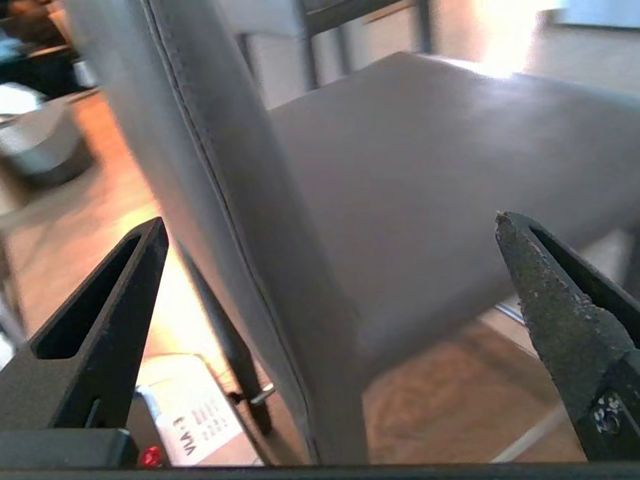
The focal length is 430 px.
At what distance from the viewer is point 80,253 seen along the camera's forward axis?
4.656 ft

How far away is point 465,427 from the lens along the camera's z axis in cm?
74.0

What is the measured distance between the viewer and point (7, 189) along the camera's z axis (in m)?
1.70

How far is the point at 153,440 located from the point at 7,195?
1622 millimetres

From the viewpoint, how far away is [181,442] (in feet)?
1.81

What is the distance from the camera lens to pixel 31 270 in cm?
142.2

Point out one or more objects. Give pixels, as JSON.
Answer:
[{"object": "backrest", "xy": [194, 167]}]

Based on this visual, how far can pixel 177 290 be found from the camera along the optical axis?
1171 mm

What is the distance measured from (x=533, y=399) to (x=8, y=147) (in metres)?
2.00

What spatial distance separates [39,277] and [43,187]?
66.9 cm

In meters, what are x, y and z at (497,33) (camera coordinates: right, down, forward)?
(0.940, -1.094, 2.279)

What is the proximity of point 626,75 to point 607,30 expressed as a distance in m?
0.56

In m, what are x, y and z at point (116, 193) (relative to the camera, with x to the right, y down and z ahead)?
(-0.817, -0.186, 1.670)

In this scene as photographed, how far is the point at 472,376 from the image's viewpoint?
0.81 m

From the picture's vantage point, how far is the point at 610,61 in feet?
5.86
